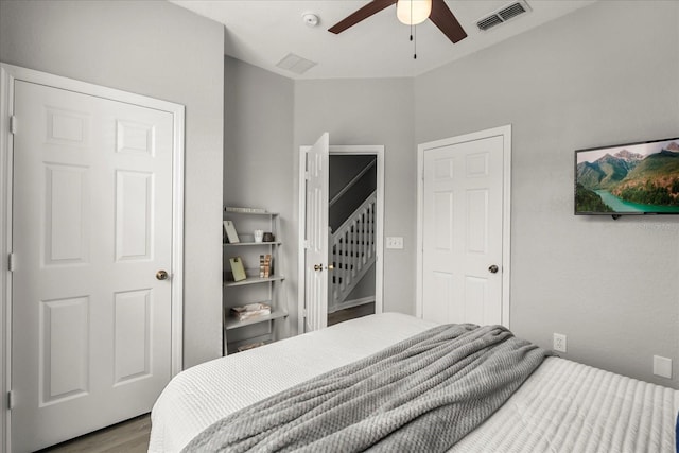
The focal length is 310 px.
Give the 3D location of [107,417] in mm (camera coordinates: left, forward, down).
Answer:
(1438, 1941, 1185)

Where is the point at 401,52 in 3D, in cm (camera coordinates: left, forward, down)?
(-55, 279, -155)

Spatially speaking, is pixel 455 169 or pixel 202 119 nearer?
pixel 202 119

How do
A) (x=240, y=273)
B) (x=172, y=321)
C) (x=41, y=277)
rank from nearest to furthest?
(x=41, y=277) → (x=172, y=321) → (x=240, y=273)

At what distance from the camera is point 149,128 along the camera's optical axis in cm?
208

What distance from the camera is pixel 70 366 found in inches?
71.8

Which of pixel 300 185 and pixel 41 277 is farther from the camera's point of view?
pixel 300 185

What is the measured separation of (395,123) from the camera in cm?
325

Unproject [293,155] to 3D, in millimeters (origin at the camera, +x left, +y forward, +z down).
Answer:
(482, 3266, -742)

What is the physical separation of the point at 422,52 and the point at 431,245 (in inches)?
70.1

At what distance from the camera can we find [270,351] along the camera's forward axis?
1.54m

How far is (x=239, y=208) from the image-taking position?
110 inches

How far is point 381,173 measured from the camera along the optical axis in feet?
10.7

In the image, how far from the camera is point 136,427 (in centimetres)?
199

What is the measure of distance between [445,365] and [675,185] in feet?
5.88

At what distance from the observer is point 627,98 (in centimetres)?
201

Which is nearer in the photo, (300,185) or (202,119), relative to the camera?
(202,119)

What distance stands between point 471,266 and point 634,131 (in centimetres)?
145

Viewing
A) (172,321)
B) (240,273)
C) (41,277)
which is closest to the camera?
(41,277)

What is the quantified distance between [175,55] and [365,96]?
1770 millimetres

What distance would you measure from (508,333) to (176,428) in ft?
5.10

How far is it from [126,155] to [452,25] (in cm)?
207

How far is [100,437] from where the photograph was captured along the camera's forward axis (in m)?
1.89
